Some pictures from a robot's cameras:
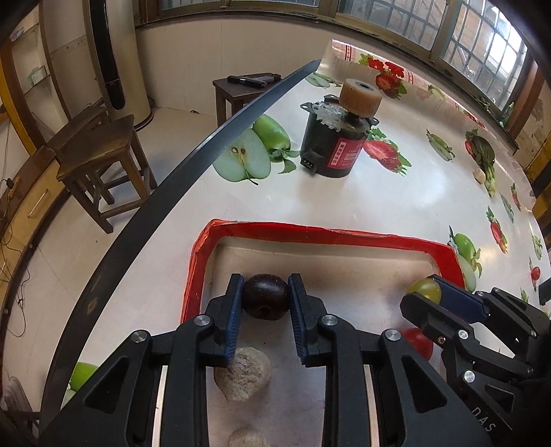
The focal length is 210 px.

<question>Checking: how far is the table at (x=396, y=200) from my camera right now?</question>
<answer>191 mm</answer>
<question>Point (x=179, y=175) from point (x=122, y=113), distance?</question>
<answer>1683 mm</answer>
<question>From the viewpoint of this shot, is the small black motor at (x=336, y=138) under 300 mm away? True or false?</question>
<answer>True</answer>
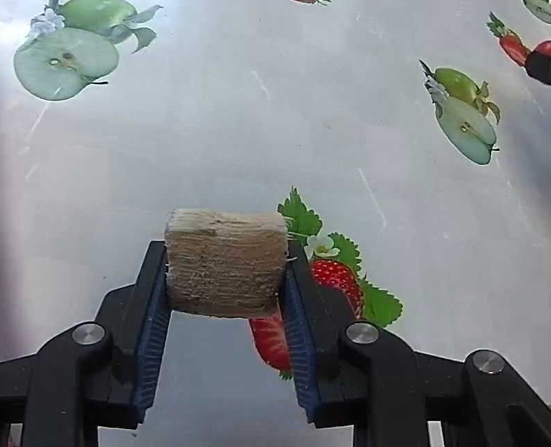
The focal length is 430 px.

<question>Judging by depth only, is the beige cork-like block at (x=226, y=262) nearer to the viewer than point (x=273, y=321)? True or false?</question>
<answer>True</answer>
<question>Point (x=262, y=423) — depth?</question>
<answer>160 mm</answer>
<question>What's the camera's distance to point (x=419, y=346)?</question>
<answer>195 mm</answer>
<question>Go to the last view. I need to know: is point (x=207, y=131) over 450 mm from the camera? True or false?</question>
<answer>False</answer>
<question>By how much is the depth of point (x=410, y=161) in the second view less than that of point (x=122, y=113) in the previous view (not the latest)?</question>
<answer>958 mm</answer>
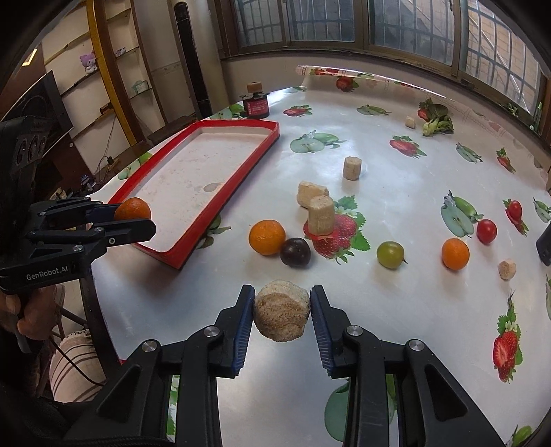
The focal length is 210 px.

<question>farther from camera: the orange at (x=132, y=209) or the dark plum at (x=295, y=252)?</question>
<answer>The dark plum</answer>
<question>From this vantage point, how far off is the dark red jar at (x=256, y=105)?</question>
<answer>411 mm</answer>
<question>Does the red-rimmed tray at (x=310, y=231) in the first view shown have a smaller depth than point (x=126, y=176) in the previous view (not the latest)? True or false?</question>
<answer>True</answer>
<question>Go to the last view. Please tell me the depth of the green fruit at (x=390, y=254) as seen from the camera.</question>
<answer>178 mm</answer>
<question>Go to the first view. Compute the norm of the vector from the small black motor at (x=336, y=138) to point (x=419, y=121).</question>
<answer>333 mm</answer>
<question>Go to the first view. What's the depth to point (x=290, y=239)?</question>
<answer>129 mm</answer>
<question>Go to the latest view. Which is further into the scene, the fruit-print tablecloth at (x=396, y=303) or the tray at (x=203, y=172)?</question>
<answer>The tray</answer>
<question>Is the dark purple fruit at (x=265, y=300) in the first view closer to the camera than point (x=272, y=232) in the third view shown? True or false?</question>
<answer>True</answer>
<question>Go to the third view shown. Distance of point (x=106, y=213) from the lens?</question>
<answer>144 mm</answer>
